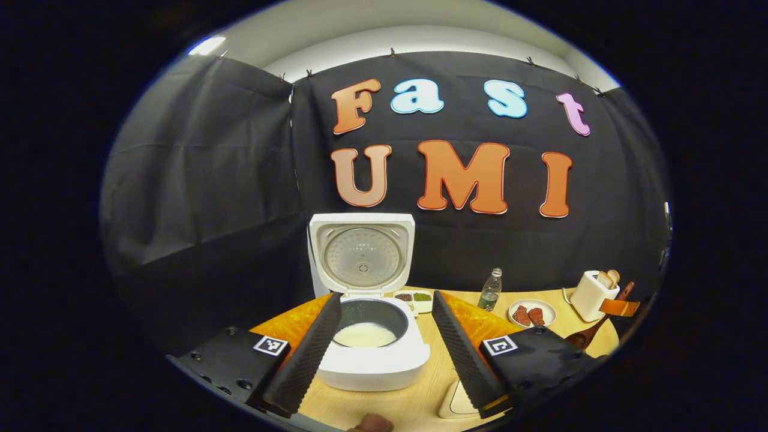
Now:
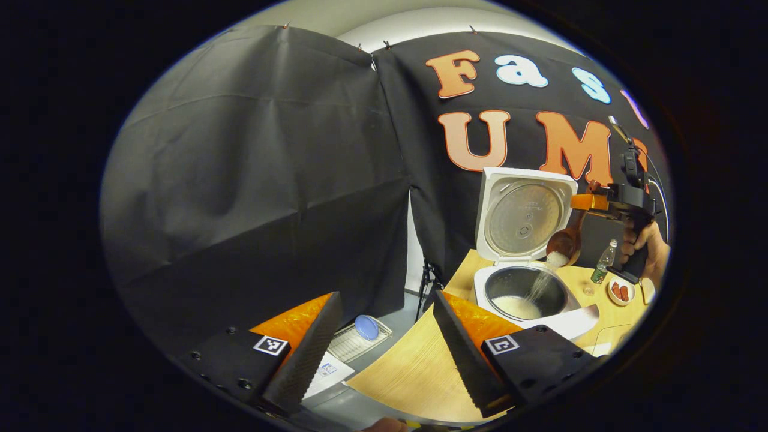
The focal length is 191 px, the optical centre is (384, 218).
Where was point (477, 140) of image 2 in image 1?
[362, 175]
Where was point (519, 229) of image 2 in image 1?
[358, 267]
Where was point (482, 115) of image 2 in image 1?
[367, 151]
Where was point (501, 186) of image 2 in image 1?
[326, 232]
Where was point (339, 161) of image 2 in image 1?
[230, 200]
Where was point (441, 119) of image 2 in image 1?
[333, 155]
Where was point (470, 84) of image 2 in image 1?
[363, 117]
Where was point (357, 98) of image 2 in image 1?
[259, 136]
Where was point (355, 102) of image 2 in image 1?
[256, 142]
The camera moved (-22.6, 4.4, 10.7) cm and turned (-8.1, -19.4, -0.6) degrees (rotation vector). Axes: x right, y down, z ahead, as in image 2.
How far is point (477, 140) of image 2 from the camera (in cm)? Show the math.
Same point in image 1: (362, 175)
Lens distortion: too large to triangulate
Estimated depth: about 71.0 cm
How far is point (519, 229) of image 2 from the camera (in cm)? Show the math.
Same point in image 1: (358, 267)
Lens distortion: too large to triangulate
Estimated depth: about 37.1 cm
